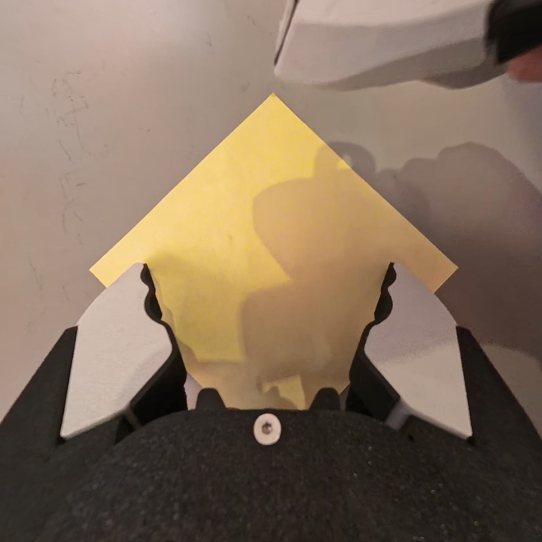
The point at <72, 363> from the point at <208, 371>, distance (cm)? A rough figure will do. -> 7cm
Are the camera and the point at <244, 447> separated by more than 2cm? -> yep
Identify whichever of the point at <343, 87> and the point at <208, 371> lies farther from the camera. -> the point at <208, 371>
distance from camera to the grey table at <88, 117> (cm)? A rough figure will do. -> 14cm
How far does the camera sit from the point at <72, 363> (cm)? A rough figure will do. -> 7cm
